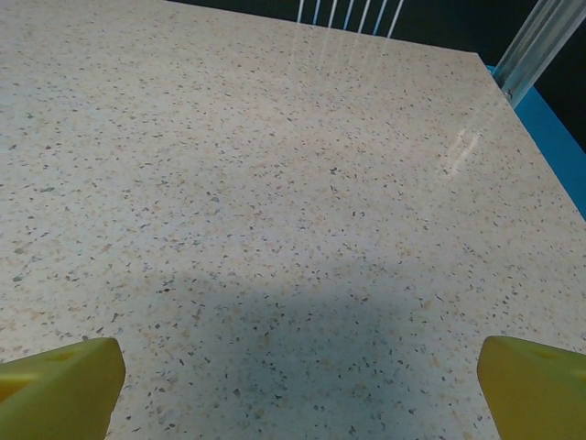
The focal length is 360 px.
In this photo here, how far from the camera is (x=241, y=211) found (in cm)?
23.4

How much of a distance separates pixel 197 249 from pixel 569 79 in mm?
459

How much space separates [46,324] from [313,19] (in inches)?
15.74

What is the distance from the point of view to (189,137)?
0.27 m

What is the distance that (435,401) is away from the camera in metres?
0.18

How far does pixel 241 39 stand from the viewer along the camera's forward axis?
36.7 centimetres

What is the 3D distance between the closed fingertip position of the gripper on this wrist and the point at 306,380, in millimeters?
95

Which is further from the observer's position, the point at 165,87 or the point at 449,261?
the point at 165,87

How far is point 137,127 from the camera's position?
26.3 cm

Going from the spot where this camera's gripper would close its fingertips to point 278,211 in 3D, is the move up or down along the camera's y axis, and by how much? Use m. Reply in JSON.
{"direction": "up", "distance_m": 0.043}

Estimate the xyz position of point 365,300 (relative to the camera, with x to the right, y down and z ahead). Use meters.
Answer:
(0.042, 0.045, 0.211)

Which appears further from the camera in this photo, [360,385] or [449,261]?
[449,261]

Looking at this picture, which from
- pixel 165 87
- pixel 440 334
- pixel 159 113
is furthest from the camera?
pixel 165 87

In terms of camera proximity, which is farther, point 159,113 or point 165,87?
point 165,87

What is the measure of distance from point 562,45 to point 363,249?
381 millimetres

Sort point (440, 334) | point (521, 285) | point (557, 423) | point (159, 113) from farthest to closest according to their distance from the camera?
point (159, 113), point (521, 285), point (440, 334), point (557, 423)

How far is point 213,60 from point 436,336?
0.981 ft

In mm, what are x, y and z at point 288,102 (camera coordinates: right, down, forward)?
(-5, -107, 316)

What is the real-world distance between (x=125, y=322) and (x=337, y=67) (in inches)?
12.19

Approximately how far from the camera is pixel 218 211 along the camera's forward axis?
231 millimetres

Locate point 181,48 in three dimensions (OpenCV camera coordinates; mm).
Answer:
(-107, -167, 339)

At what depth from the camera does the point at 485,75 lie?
1.372 feet

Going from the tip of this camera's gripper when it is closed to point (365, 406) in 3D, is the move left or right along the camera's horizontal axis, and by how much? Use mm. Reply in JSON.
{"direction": "right", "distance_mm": 34}

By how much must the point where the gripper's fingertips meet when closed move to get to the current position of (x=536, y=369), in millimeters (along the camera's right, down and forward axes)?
(48, -5, -21)

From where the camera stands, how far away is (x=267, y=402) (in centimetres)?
16.8

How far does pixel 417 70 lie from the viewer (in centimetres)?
39.5

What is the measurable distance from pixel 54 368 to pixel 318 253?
0.17 meters
